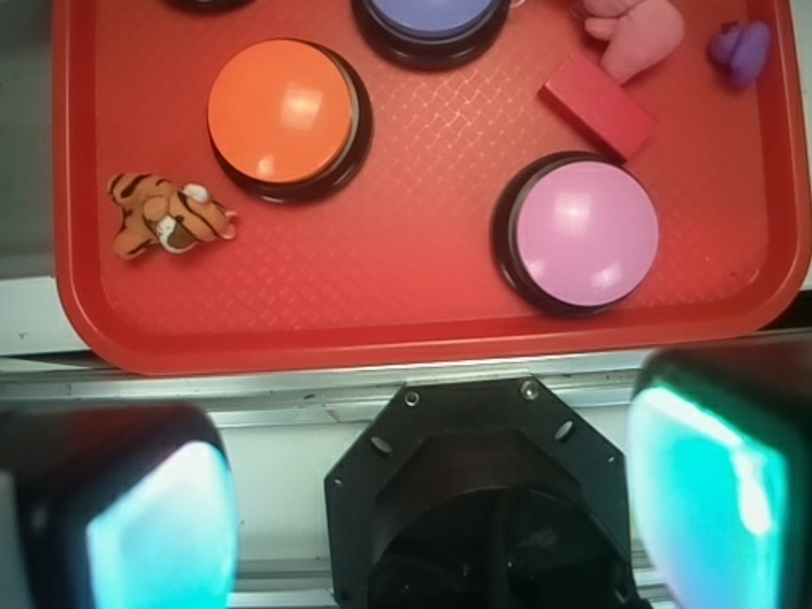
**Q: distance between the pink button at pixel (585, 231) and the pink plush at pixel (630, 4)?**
about 4.6 in

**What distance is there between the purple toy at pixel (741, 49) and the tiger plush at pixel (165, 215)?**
about 12.0 in

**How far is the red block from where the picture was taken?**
about 10.8 in

